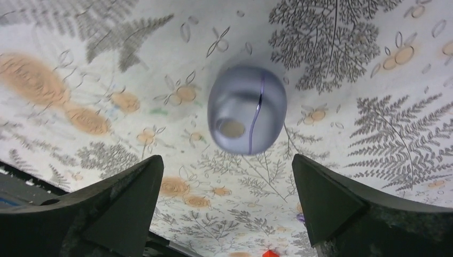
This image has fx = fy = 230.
Q: The charging case width? I need it in inches.
A: Around 1.8in.
Q: From this vantage point, how far off is the charging case? I need it in inches.
A: Around 5.0in.
